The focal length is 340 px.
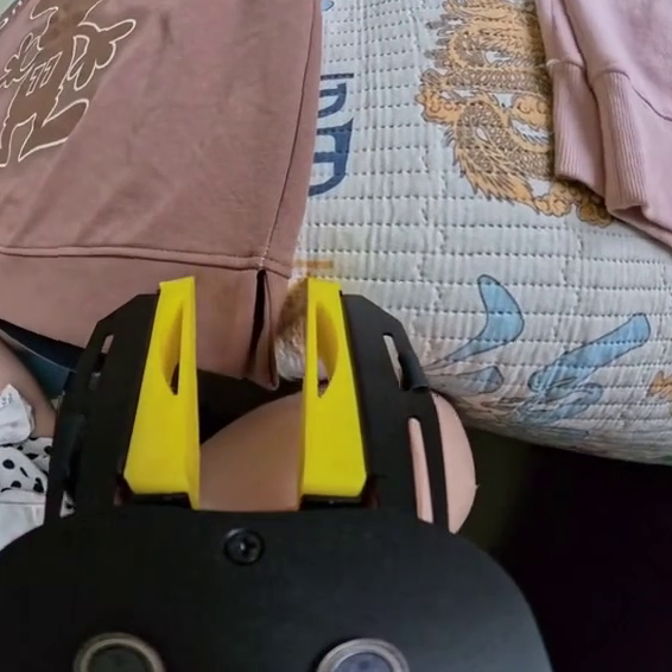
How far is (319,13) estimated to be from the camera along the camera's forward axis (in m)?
0.188

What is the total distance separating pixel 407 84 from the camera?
0.612 ft

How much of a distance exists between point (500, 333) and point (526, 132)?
0.125 metres

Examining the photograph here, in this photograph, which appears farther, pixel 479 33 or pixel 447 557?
pixel 479 33

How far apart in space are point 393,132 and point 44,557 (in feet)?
0.785

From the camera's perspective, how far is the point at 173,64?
191mm

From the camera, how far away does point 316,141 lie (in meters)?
0.196

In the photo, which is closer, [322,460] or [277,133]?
[322,460]

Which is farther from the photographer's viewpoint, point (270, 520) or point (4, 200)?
point (4, 200)

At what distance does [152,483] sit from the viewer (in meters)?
0.058

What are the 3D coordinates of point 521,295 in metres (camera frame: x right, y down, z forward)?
(0.110, -0.020, 0.186)

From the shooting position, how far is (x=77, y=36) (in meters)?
0.212

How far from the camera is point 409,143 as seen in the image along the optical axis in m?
0.187

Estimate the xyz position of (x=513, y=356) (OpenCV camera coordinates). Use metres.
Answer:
(0.110, 0.015, 0.200)

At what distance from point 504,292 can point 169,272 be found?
0.203m

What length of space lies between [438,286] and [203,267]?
140 mm

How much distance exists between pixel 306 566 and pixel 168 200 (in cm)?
22.1

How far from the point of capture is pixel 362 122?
19.1 centimetres

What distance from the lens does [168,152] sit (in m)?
0.193

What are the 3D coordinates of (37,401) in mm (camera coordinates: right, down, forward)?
(-476, 128, 404)

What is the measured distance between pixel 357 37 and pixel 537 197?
0.170 m
